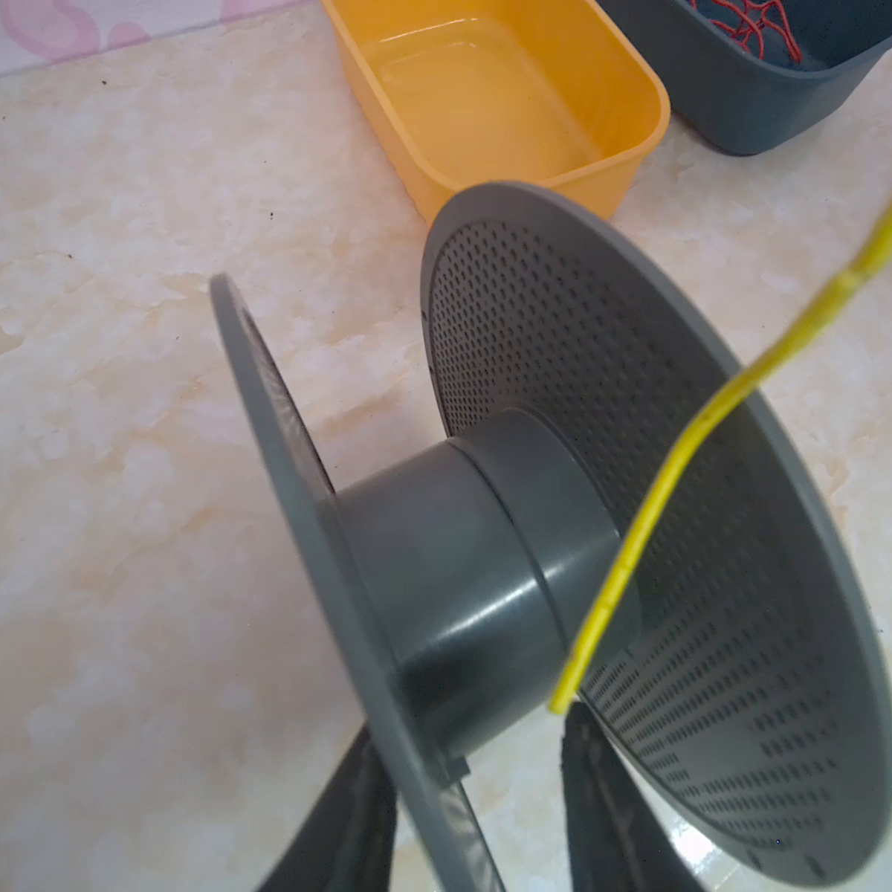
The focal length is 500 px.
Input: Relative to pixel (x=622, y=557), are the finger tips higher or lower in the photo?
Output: lower
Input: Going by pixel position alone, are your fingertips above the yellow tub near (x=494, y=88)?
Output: no
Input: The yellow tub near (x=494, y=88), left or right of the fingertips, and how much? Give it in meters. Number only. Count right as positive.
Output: +0.018
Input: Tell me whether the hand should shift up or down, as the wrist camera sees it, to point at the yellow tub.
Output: up
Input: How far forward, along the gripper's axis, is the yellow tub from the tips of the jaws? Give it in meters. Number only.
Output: 0.398
